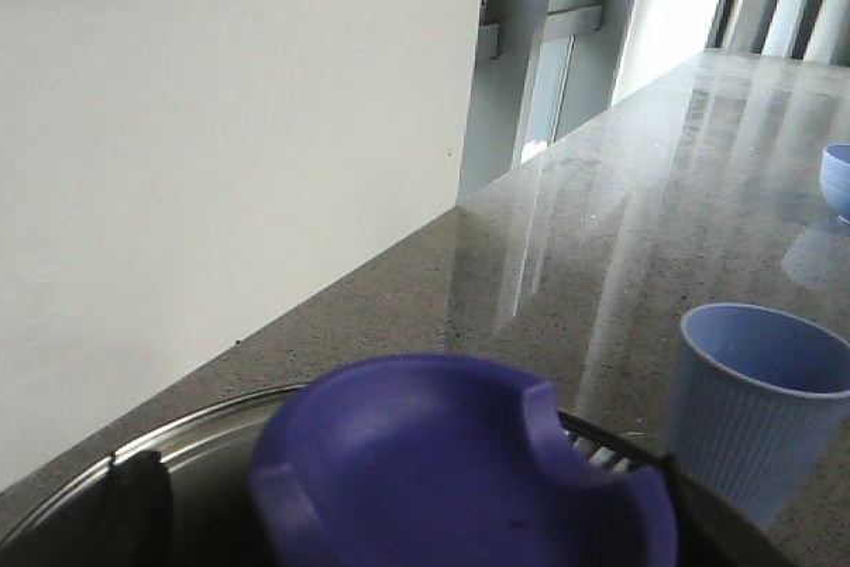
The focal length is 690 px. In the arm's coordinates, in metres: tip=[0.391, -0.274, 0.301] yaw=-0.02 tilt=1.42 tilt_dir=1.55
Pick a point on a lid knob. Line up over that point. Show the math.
Lid knob: at (463, 515)
Going straight down, the gripper lands at: (397, 507)
Gap right in the picture ≈ 0.010 m
Gap up in the picture ≈ -0.004 m
Picture right, in the arm's axes = (cos(yaw), sin(yaw)) = (cos(-0.02), sin(-0.02)) = (1.000, -0.020)
Picture up, in the arm's axes = (-sin(yaw), cos(yaw)) = (0.020, 1.000)
Move = gap right × picture right + gap up × picture up = 0.010 × (1.000, -0.020) + (-0.004) × (0.020, 1.000) = (0.010, -0.004) m
Goal = tip + move = (0.391, -0.274) + (0.010, -0.004) = (0.401, -0.278) m
Length of the move = √(0.010² + (-0.004)²) = 0.011 m
Already lined up (within 0.02 m)? 0.011 < 0.02, so yes
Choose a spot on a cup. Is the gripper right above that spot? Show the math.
Cup: at (757, 401)
Going straight down, the gripper lands at: (397, 507)
Gap right in the picture ≈ 0.166 m
Gap up in the picture ≈ 0.169 m
Picture right, in the arm's axes = (cos(yaw), sin(yaw)) = (cos(-0.02), sin(-0.02)) = (1.000, -0.020)
Picture up, in the arm's axes = (-sin(yaw), cos(yaw)) = (0.020, 1.000)
Move = gap right × picture right + gap up × picture up = 0.166 × (1.000, -0.020) + 0.169 × (0.020, 1.000) = (0.169, 0.166) m
Goal = tip + move = (0.391, -0.274) + (0.169, 0.166) = (0.560, -0.108) m
Length of the move = √(0.169² + 0.166²) = 0.237 m
Lined up (within 0.02 m)? 0.237 ≥ 0.02, so no
